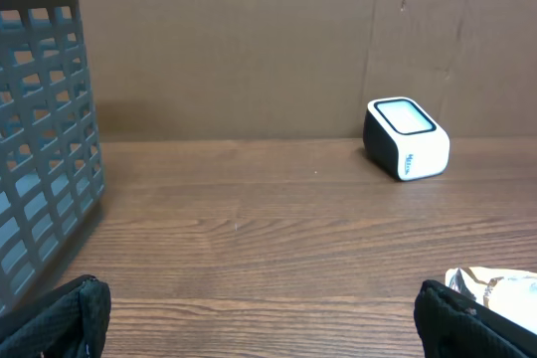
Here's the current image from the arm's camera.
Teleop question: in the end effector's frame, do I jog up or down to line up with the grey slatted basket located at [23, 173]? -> down
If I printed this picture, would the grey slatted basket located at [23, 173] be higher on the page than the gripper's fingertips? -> yes
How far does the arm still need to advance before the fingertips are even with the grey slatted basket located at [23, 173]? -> about 16cm
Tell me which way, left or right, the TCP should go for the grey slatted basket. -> left
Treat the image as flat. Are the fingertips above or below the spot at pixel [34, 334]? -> above
